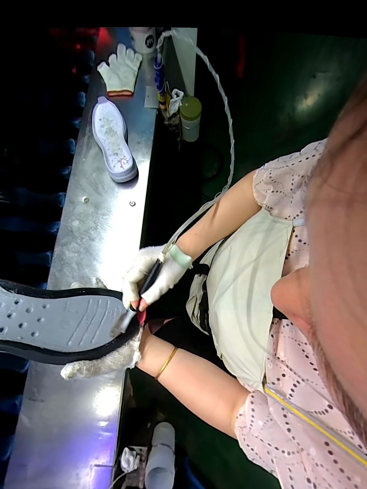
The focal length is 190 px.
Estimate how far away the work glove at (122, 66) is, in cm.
64.4
